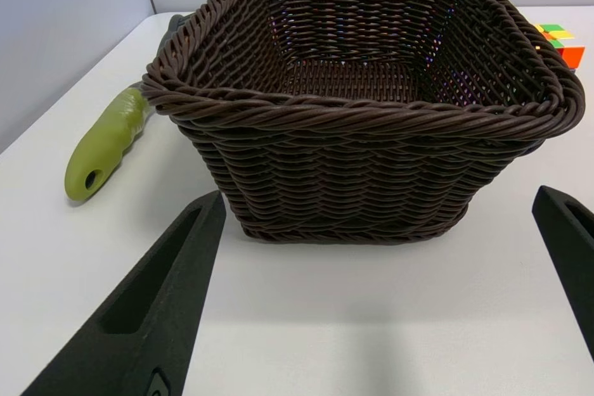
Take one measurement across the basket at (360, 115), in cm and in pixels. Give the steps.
Real size ≈ 17.0 cm
Edge pixels: (168, 115), (582, 115)
Size in pixels = 582 - 168 = 414 px
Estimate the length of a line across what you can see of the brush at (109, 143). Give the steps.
Real size ≈ 3.0 cm
Edge pixels: (90, 128), (123, 154)
Size in pixels = sqrt((123 - 90)^2 + (154 - 128)^2) = 42 px
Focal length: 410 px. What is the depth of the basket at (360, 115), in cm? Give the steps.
Depth = focal length * real size / size in pixels = 410 * 17.0 / 414 = 16.8 cm
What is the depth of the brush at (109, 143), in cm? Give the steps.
Depth = focal length * real size / size in pixels = 410 * 3.0 / 42 = 29.3 cm
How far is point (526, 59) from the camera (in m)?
0.21
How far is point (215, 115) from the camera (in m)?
0.16
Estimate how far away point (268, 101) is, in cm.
16.3
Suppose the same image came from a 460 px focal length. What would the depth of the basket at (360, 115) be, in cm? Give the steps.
Depth = focal length * real size / size in pixels = 460 * 17.0 / 414 = 18.9 cm
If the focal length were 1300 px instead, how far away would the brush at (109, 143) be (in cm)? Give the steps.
Depth = focal length * real size / size in pixels = 1300 * 3.0 / 42 = 92.9 cm
